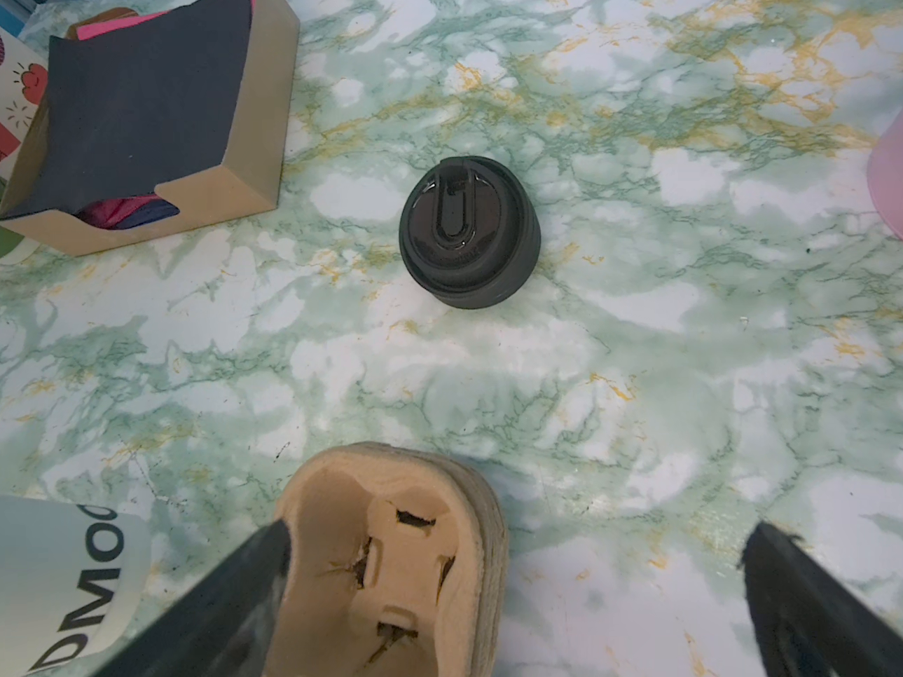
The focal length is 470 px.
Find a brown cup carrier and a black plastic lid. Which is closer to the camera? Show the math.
Brown cup carrier: at (394, 593), depth ≈ 22.7 cm
Black plastic lid: at (469, 216), depth ≈ 28.9 cm
Compare the depths: 22.7 < 28.9
Answer: brown cup carrier
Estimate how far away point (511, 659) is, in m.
0.23
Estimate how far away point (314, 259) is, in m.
0.35
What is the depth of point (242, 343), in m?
0.34
